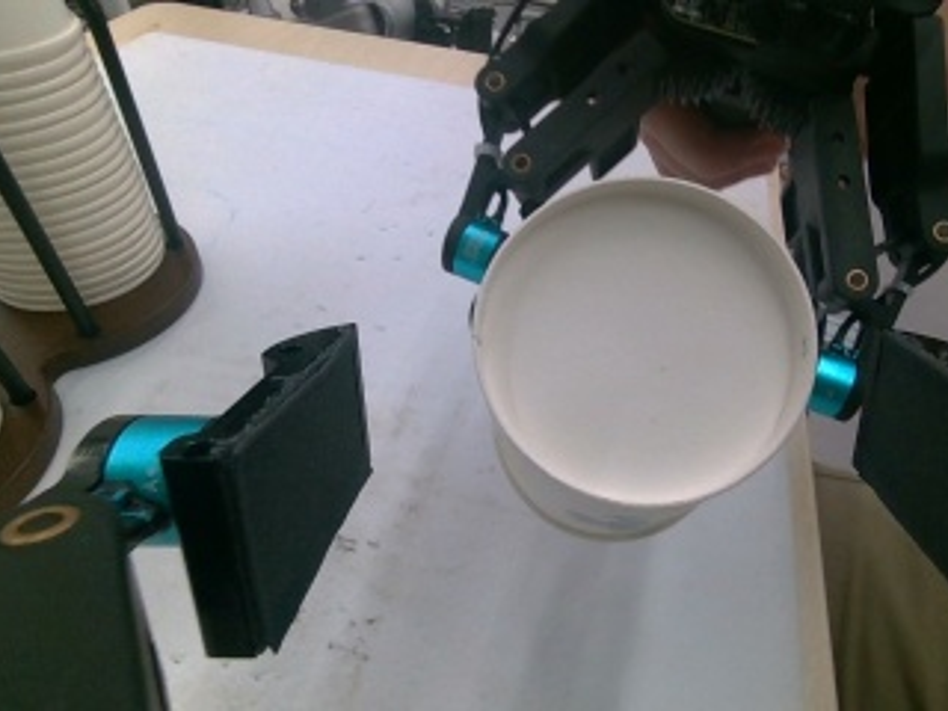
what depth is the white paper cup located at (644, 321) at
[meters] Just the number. 0.11
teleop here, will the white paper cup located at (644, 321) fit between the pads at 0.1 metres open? Yes
